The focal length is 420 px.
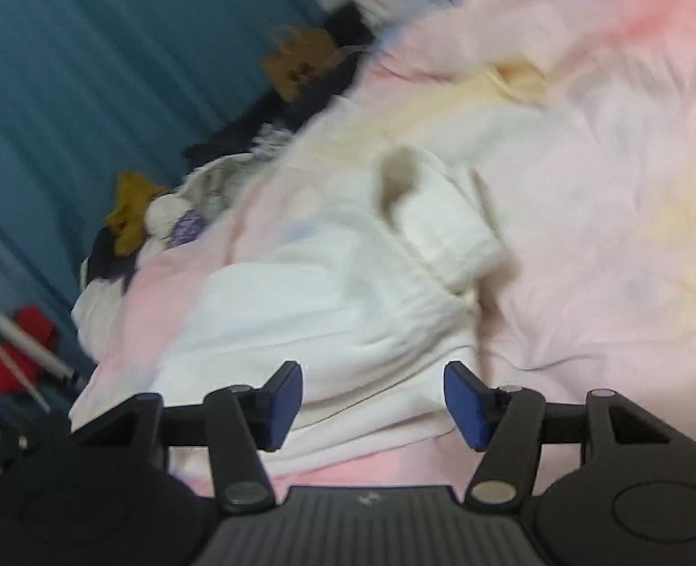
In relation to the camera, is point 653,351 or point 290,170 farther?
point 290,170

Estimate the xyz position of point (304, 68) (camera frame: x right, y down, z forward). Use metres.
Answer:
(-0.168, -0.784, 1.416)

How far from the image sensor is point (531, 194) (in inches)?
12.32

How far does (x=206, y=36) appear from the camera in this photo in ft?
4.87

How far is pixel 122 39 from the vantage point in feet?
4.35

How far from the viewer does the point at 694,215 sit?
19.7cm

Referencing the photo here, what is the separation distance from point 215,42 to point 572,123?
1.64 metres

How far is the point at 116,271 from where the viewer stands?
1.31m

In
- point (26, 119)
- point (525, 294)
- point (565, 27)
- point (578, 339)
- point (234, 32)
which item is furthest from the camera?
point (234, 32)

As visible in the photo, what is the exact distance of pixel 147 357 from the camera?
22.46 inches

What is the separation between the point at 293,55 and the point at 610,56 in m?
1.30

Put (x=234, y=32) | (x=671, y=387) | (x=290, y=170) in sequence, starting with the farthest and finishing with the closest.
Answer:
(x=234, y=32), (x=290, y=170), (x=671, y=387)

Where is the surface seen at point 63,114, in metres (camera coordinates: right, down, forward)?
(-1.139, -0.657, 1.313)

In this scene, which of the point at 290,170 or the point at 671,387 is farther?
the point at 290,170

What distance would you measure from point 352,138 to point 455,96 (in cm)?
18.2

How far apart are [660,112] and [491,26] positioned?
304 millimetres

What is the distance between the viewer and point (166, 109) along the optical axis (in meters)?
1.51

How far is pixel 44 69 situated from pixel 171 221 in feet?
3.18

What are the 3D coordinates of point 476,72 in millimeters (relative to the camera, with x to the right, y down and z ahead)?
(164, -273, 487)

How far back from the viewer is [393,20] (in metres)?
0.78

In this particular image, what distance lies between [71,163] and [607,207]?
1765 mm

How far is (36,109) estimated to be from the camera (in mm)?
1247

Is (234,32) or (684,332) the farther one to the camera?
(234,32)
